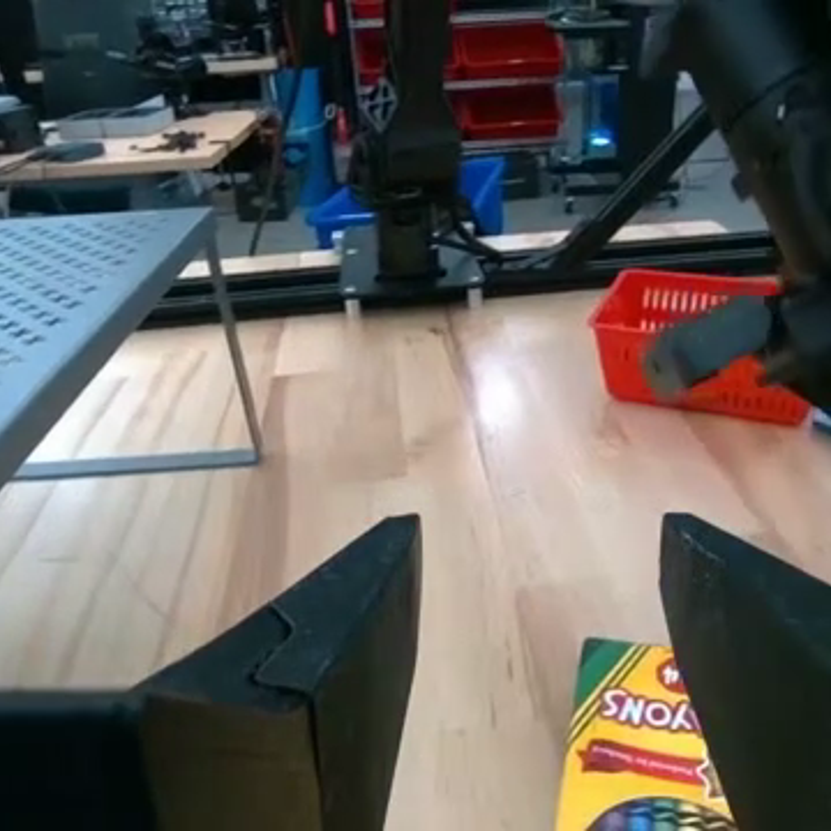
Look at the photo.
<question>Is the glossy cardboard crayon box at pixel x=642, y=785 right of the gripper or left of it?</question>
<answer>right</answer>
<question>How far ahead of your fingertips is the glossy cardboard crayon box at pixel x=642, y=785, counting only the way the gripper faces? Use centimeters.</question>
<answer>8.9 cm</answer>
